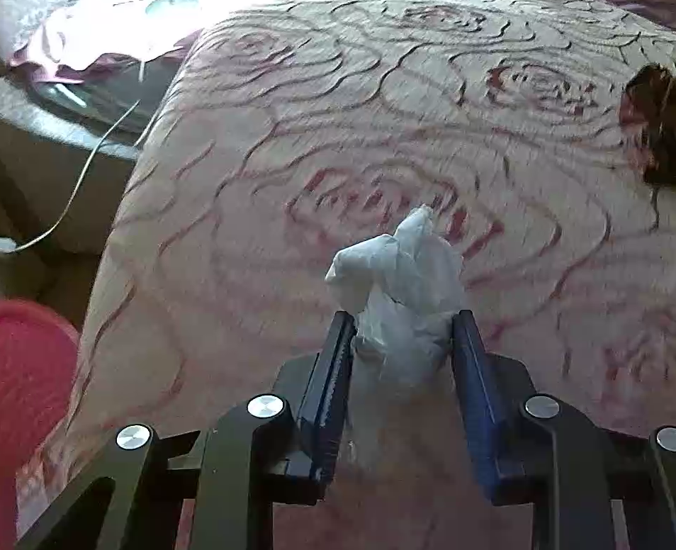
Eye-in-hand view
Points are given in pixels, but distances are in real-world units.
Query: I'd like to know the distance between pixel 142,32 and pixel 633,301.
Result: 80 centimetres
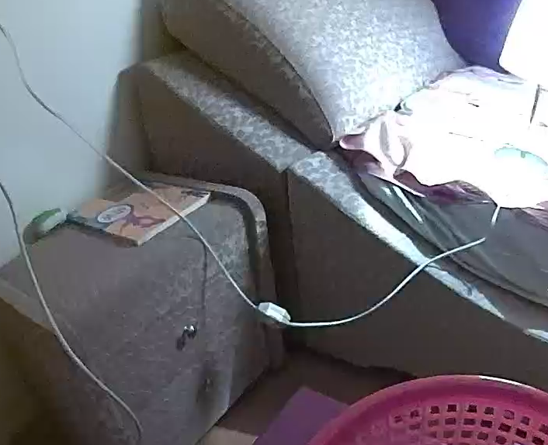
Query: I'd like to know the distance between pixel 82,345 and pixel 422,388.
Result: 52 centimetres
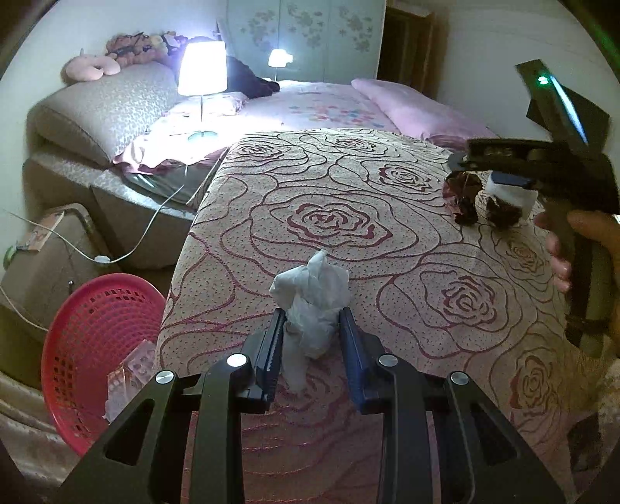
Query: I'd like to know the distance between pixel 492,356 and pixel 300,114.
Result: 106 centimetres
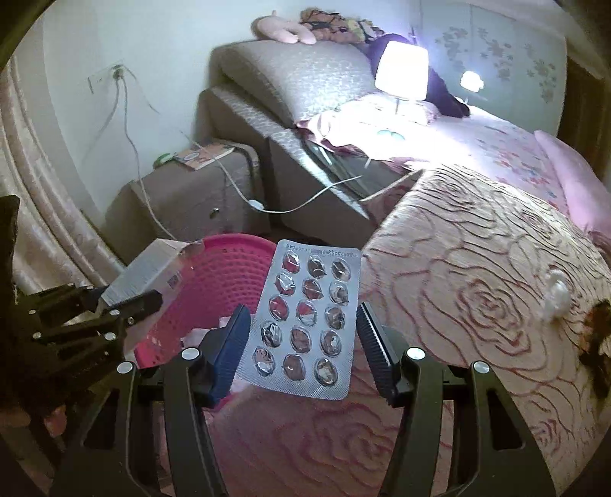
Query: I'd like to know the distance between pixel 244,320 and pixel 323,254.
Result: 7 centimetres
